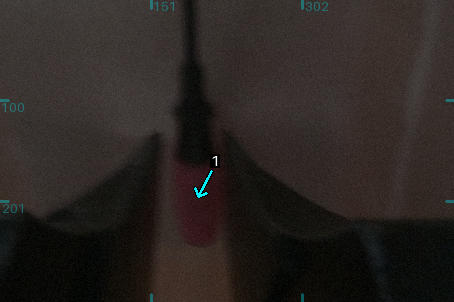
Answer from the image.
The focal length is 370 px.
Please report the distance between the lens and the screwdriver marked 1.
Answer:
Somewhere near 147 millimetres.
